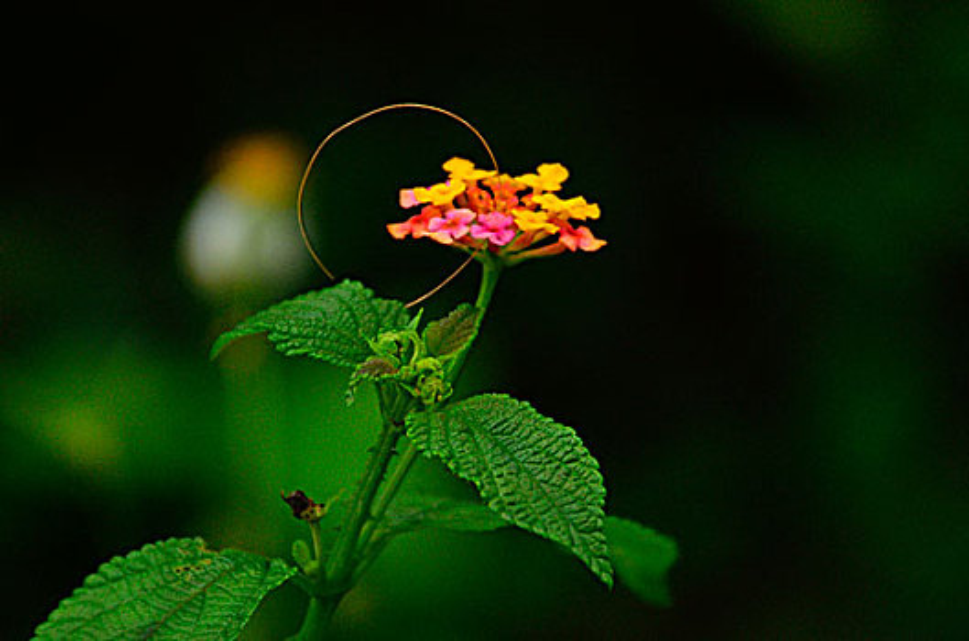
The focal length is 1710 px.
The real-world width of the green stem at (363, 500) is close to 0.003 m.
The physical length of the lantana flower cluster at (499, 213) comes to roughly 0.028 m.
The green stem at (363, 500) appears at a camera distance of 0.238 m.
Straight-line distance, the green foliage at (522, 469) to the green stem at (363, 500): 0.029 m.
